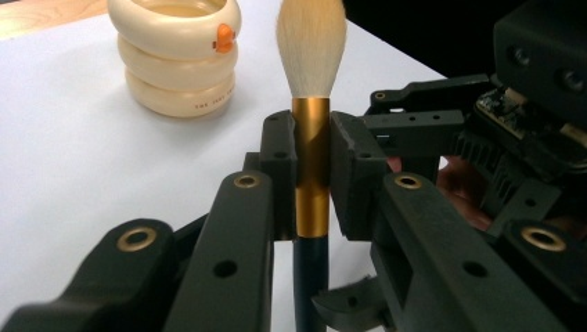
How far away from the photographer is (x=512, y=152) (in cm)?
12.7

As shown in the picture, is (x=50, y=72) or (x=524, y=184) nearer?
(x=524, y=184)

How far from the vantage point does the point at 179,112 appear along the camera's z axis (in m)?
0.275

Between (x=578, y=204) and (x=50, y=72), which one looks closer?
(x=578, y=204)

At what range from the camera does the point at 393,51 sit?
470 millimetres

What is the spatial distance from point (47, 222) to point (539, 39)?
294mm

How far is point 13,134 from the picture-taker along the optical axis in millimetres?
240

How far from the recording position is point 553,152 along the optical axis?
0.369 ft

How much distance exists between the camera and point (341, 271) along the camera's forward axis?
0.238 m

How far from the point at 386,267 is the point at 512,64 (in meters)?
0.112

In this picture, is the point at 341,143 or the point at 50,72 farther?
the point at 50,72

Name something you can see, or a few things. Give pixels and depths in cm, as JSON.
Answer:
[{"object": "brush", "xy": [309, 125], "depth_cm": 9.2}]

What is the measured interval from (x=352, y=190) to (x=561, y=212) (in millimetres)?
100

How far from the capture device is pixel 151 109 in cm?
28.7

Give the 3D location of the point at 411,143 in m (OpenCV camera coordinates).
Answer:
(0.057, -0.011, 0.145)

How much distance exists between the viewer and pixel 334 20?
0.301 feet

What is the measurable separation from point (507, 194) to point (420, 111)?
0.192ft

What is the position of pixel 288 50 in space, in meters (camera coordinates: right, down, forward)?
(-0.002, -0.036, 0.092)
